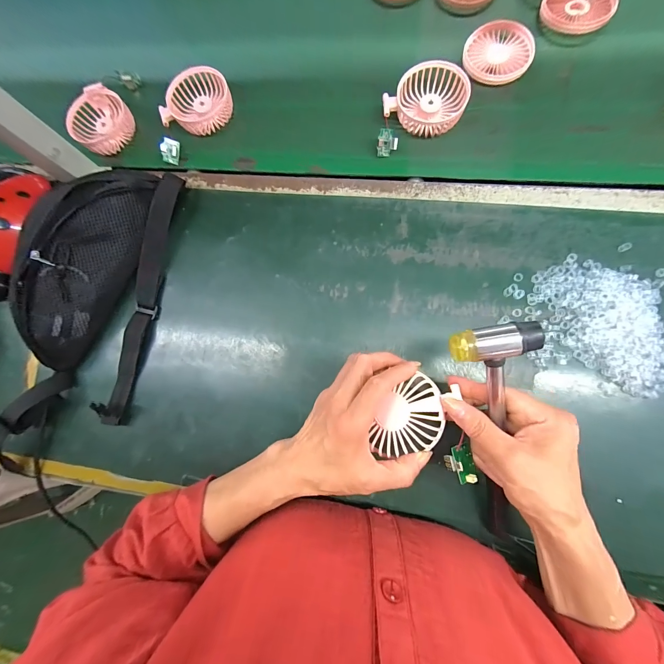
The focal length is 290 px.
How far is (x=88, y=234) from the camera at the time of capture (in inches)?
13.95

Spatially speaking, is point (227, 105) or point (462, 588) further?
point (227, 105)

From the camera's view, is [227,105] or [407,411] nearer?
[407,411]

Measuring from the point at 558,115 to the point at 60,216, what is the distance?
623 millimetres

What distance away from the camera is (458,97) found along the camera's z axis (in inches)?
14.80

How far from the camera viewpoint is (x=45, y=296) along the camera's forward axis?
35.1 centimetres

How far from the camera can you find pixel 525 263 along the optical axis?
1.144 ft

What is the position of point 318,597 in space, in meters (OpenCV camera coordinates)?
(-0.010, 0.186, 0.205)

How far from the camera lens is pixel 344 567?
0.23 meters

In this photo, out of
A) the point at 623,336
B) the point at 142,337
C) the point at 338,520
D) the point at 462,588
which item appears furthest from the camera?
the point at 142,337

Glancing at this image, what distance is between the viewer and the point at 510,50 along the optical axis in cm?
38.7

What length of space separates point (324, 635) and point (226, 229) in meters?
0.42

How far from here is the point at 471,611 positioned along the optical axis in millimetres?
213

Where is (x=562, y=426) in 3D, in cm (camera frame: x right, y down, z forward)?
(17.0, 6.9, 21.6)

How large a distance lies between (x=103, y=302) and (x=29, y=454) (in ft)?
0.70

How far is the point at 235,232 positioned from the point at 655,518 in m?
0.58

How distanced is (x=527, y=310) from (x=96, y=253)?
0.53 meters

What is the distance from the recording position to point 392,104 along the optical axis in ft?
1.24

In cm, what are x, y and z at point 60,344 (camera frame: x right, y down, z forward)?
(-34.9, 1.5, 37.6)

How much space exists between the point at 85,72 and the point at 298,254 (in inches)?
37.15

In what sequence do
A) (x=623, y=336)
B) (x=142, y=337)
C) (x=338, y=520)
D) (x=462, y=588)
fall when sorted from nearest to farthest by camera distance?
(x=462, y=588) → (x=338, y=520) → (x=623, y=336) → (x=142, y=337)

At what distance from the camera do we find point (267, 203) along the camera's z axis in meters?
0.40

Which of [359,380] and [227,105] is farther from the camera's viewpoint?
[227,105]
